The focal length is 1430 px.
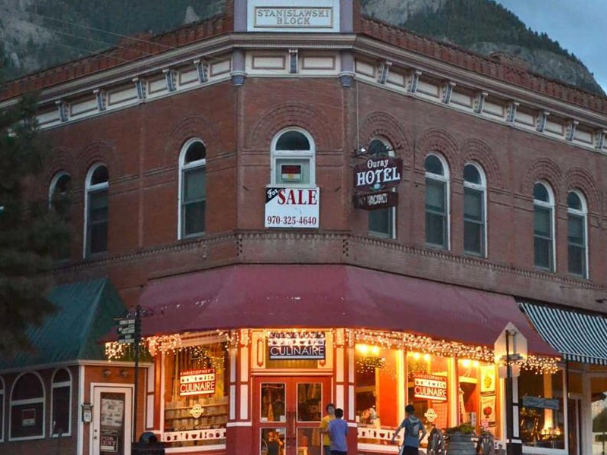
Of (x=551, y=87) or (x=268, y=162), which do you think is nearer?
(x=268, y=162)

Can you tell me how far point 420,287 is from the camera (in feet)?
106

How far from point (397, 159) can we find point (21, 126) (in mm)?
8709

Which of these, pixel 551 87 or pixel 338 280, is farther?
pixel 551 87

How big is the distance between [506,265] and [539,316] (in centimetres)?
151

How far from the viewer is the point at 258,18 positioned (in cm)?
3150

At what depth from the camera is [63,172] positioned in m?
35.8

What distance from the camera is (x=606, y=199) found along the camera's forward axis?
3804 centimetres

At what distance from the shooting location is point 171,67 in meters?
32.9

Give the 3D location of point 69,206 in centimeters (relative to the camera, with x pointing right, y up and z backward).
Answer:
(-548, 49, -3346)

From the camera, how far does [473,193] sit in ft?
113

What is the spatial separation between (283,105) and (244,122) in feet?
3.05

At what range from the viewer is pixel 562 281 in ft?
120

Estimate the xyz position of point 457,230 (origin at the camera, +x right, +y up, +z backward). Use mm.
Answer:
(3643, -63, -33762)

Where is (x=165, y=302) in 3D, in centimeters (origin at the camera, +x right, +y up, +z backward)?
(-305, -166, -3149)

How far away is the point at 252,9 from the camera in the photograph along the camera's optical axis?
104ft

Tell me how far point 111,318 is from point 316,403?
534 cm

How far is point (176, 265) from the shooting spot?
32.4 metres

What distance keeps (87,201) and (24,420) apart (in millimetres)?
5534

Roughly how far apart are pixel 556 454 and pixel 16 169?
15.2 m
